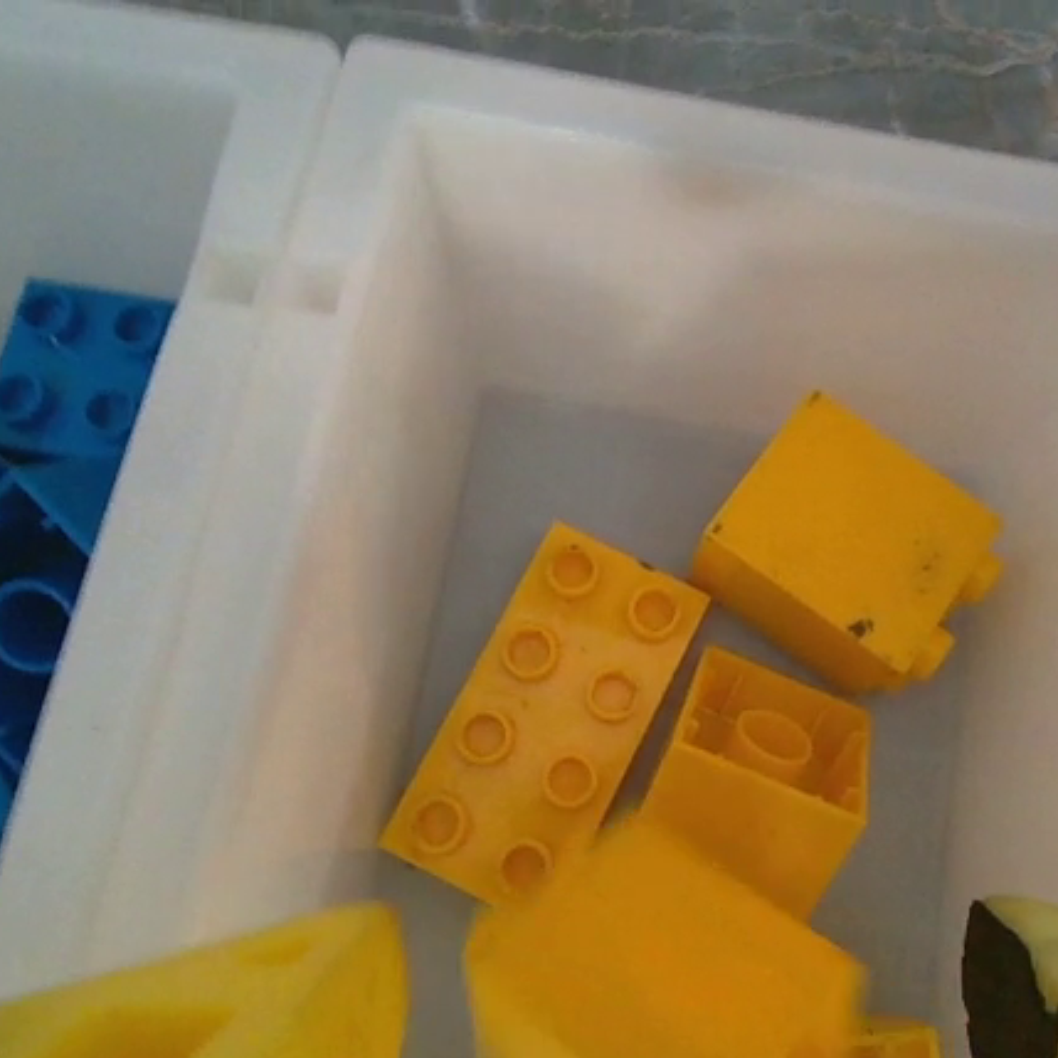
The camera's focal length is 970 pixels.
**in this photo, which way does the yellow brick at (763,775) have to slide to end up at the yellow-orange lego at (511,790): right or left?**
Left

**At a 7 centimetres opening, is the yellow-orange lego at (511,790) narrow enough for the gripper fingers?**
Yes

